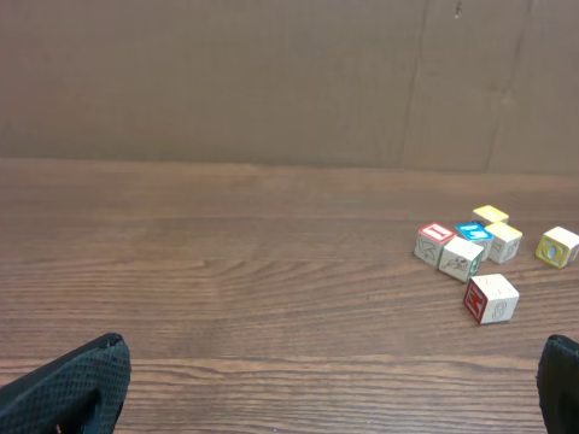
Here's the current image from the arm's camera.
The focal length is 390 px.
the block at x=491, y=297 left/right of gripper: right
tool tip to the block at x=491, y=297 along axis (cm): 19.3
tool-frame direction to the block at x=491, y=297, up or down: down
